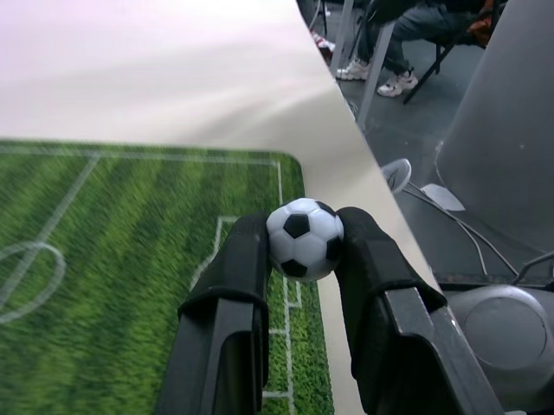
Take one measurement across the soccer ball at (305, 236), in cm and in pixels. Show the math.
Real span: about 2.2 cm
Opposite edges: (305, 198), (305, 280)
Apparent span = 280 - 198 = 82 px
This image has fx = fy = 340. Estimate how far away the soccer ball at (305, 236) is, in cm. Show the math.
Distance from the camera = focal length * real span / apparent span = 340 * 2.2 / 82 = 9.1 cm
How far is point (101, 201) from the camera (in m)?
0.183
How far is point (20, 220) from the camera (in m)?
0.169
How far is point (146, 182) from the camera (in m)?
0.196
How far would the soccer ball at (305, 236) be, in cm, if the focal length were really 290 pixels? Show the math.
Distance from the camera = focal length * real span / apparent span = 290 * 2.2 / 82 = 7.8 cm
